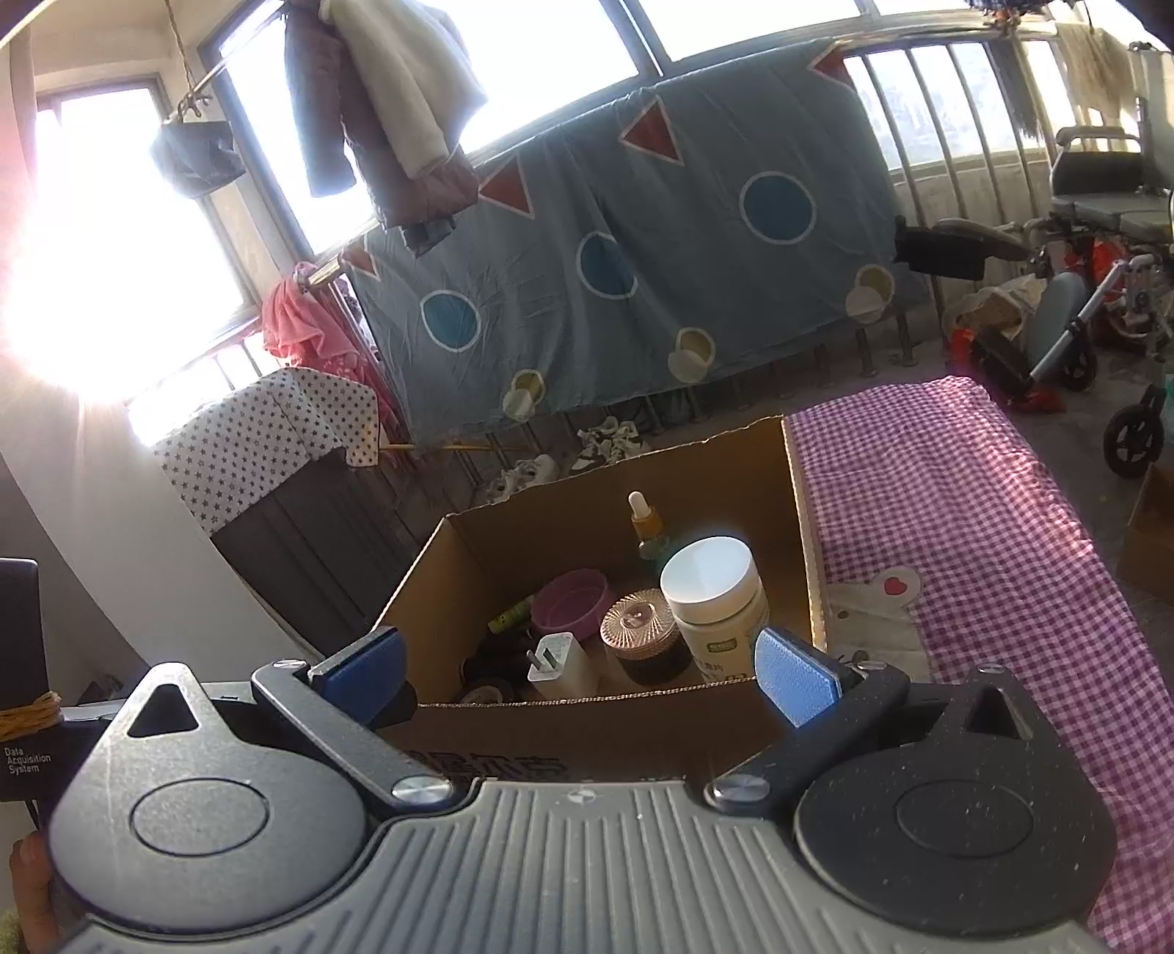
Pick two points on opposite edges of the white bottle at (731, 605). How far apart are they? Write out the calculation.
True span ≈ 4.6 cm
Opposite edges: (679, 628), (764, 591)
Apparent span = √((764 − 679)² + (628 − 591)²) = 93 px
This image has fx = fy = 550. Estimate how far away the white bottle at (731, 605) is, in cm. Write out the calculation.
Distance = focal length × true span / apparent span = 550 × 4.6 / 93 = 27.2 cm
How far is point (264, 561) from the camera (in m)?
1.039
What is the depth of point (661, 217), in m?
1.321
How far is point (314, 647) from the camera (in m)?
1.113
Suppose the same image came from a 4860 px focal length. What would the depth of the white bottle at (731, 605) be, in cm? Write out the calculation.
Distance = focal length × true span / apparent span = 4860 × 4.6 / 93 = 240.4 cm
